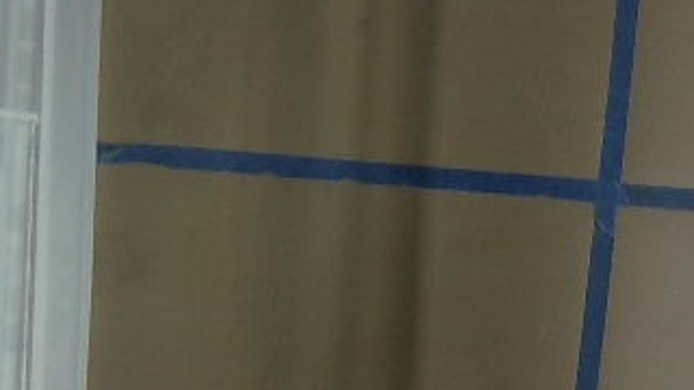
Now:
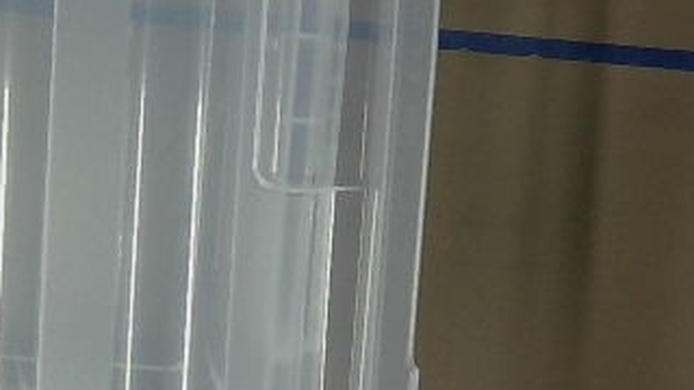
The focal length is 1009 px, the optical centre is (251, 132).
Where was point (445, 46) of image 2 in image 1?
[246, 170]
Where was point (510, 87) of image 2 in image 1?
[321, 216]
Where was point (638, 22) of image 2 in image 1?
[463, 142]
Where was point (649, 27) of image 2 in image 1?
[475, 147]
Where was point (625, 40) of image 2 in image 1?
[449, 162]
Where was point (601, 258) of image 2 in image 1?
out of view
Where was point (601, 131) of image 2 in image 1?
[424, 263]
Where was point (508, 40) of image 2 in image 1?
[317, 163]
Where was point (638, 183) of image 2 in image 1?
[467, 321]
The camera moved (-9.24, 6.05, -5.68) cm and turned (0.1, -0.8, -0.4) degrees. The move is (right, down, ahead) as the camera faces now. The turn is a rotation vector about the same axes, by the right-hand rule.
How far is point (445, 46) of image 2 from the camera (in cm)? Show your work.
Match in image 1: (246, 170)
Lens distortion: small
Corrected for the turn = (246, 170) rotated by (-0.1, 0.8, 0.4) degrees = (260, 172)
Shift in x = 260 - 445 = -185 px
Pixels from centre = 260 - 251 = 9 px
Depth = (focal length × move right - pixels from centre × move ahead) / shift = (1009 × (-9.24) - 9 × (-5.68)) / (-185) = (-9323.16 - (-51.12)) / (-185) = -9272.04 / (-185) = 50.1 cm
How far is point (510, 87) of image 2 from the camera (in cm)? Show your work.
Match in image 1: (321, 216)
Lens distortion: small
Corrected for the turn = (321, 216) rotated by (-0.1, 0.8, 0.4) degrees = (335, 218)
Shift in x = 335 - 510 = -175 px
Pixels from centre = 335 - 251 = 84 px
Depth = (focal length × move right - pixels from centre × move ahead) / shift = (1009 × (-9.24) - 84 × (-5.68)) / (-175) = (-9323.16 - (-477.12)) / (-175) = -8846.04 / (-175) = 50.5 cm
